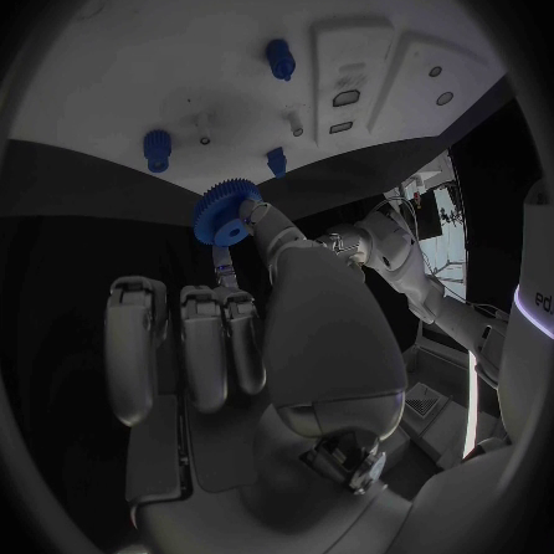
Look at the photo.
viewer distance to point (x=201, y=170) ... 155 mm
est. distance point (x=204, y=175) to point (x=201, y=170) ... 11 mm
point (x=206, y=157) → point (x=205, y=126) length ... 51 mm
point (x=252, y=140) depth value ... 140 mm
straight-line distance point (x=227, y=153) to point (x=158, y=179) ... 78 mm
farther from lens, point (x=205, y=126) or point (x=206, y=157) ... point (x=206, y=157)
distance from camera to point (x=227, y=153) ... 145 mm
